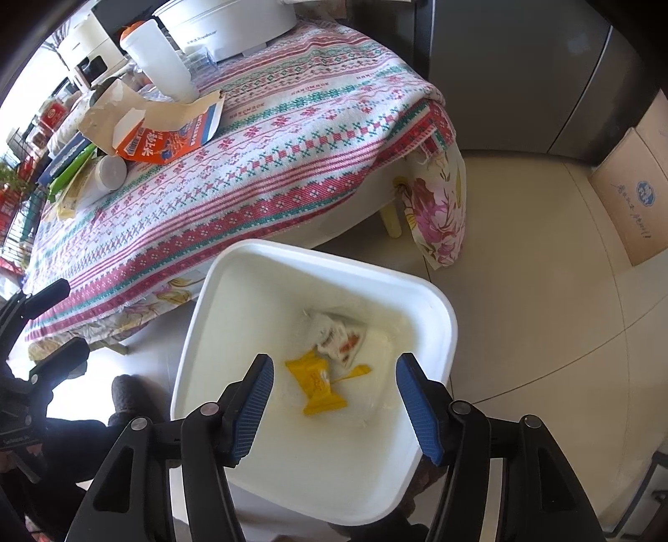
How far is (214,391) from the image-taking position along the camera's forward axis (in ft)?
0.775

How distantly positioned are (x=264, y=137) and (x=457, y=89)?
0.358 metres

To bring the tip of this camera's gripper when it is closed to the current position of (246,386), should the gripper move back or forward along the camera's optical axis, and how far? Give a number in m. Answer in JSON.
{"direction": "back", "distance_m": 0.043}

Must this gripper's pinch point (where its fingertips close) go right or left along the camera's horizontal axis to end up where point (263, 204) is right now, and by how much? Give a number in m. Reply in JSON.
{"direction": "left", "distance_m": 0.059}

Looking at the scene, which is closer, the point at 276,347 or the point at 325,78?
the point at 325,78

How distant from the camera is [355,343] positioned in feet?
1.331

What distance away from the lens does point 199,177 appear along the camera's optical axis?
187mm

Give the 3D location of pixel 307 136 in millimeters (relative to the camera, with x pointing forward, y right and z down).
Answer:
(166, -21, -117)

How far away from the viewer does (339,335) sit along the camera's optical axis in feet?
1.332

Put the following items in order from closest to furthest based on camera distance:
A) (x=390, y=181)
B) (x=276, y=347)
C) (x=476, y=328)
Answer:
(x=390, y=181) < (x=276, y=347) < (x=476, y=328)

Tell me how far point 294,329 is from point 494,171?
1.810ft

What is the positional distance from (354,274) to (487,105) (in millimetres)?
448

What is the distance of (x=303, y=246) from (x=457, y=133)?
415 mm

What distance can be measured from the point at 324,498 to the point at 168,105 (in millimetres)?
471

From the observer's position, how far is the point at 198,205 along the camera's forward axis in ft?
0.583

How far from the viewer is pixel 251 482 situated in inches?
6.76

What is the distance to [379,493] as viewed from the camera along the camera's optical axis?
6.95 inches

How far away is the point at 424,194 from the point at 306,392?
13.40 inches

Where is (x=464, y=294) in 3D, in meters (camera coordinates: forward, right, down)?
(0.426, 0.235, 0.005)

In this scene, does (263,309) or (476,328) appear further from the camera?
(476,328)

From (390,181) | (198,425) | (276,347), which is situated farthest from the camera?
(276,347)

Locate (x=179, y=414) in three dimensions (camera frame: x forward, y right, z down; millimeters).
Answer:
(189, -147, 116)

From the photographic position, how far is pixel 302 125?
17.1 centimetres

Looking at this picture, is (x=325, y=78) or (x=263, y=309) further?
(x=263, y=309)

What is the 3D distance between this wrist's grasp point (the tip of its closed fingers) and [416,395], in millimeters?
53

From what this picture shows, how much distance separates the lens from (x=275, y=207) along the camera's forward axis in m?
0.195

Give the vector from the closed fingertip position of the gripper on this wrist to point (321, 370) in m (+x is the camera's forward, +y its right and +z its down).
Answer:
(0.263, -0.023, 0.087)
